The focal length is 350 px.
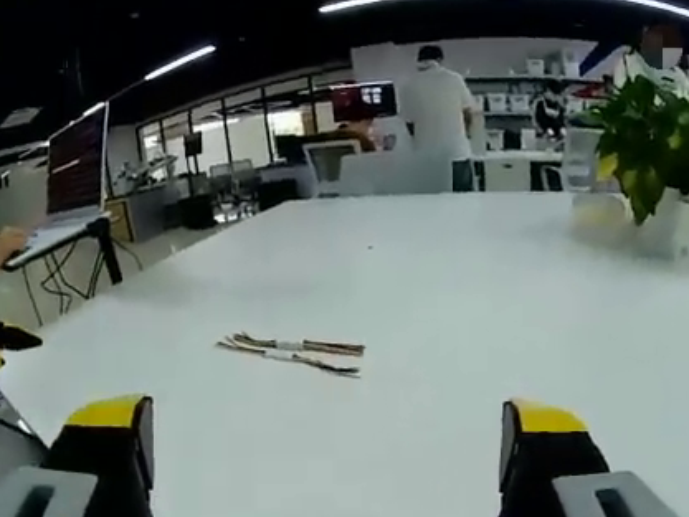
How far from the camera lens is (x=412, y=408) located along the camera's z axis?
0.884ft

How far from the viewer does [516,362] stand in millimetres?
301

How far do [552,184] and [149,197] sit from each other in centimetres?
501.6

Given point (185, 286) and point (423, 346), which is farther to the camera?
point (185, 286)

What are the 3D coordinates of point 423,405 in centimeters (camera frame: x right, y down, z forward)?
(6.8, 12.3, 27.1)

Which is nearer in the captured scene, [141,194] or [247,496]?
[247,496]

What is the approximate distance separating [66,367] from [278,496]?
14.09 inches

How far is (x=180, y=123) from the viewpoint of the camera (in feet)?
18.705

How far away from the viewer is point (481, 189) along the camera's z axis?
9.193 feet

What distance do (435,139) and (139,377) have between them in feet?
8.796

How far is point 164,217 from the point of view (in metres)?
4.673

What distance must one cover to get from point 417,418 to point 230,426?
156 mm

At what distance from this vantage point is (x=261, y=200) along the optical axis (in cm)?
463.8

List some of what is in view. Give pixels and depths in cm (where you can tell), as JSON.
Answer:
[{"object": "potted plant", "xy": [663, 164]}, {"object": "large white oval table", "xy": [572, 346], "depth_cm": 30.3}]

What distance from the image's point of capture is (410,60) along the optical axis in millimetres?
4972

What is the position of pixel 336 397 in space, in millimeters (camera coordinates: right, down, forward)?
(-6, 124, 296)

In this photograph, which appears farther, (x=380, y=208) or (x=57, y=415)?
(x=380, y=208)

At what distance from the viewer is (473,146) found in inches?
110.33
